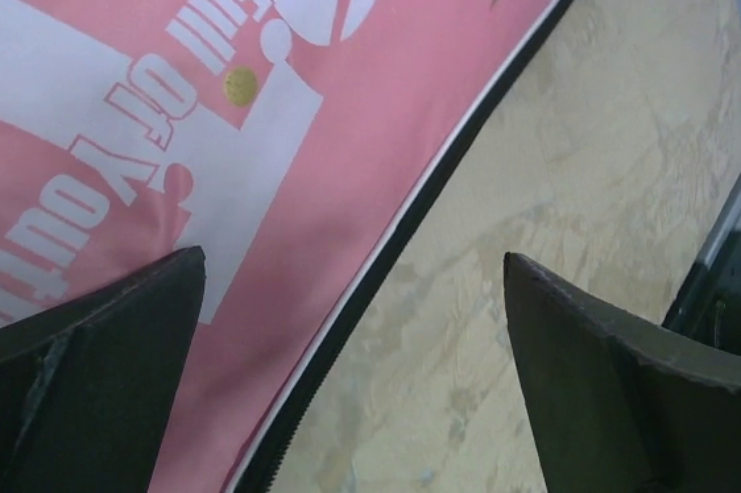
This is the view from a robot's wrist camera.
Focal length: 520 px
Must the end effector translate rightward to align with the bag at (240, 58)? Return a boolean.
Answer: false
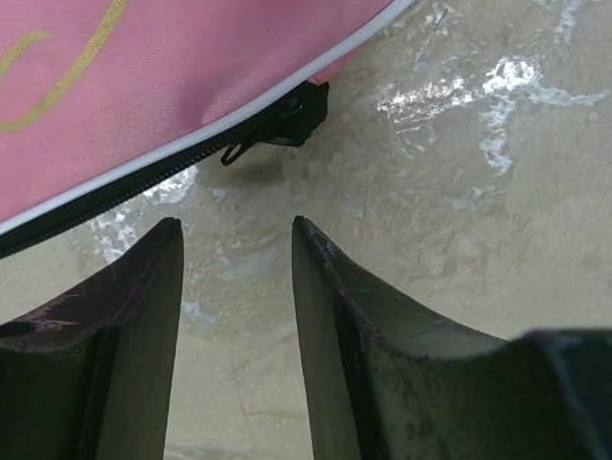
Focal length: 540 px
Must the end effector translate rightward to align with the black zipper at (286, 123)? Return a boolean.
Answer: true
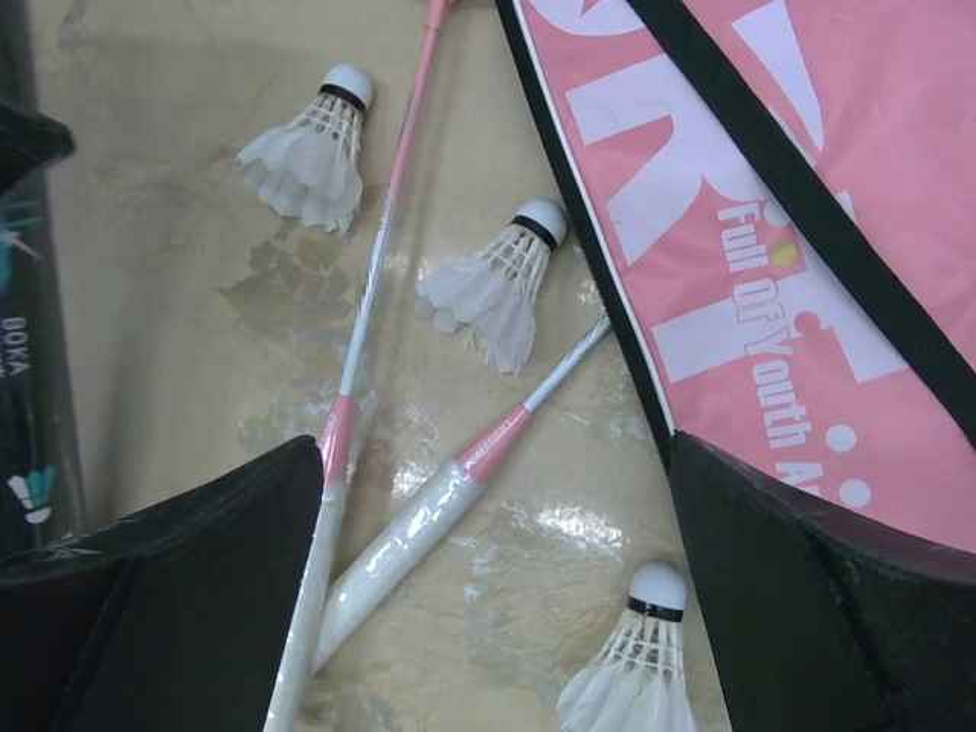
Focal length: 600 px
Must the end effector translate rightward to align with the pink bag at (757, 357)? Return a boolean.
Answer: true
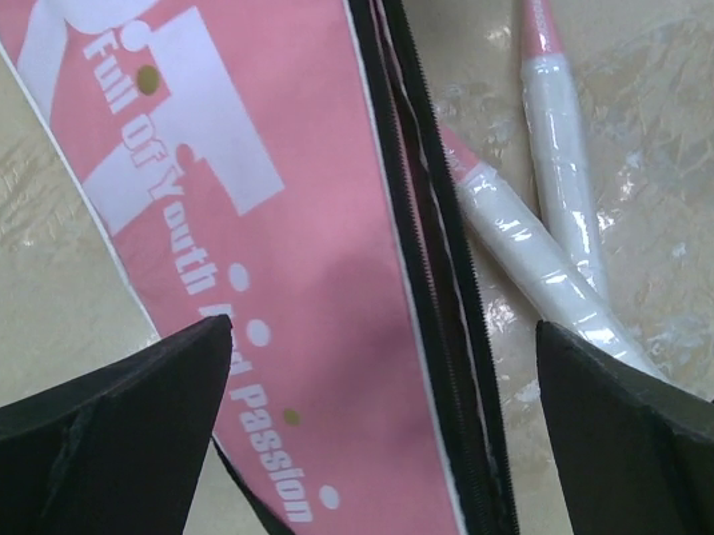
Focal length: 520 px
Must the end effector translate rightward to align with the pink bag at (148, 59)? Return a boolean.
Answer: false
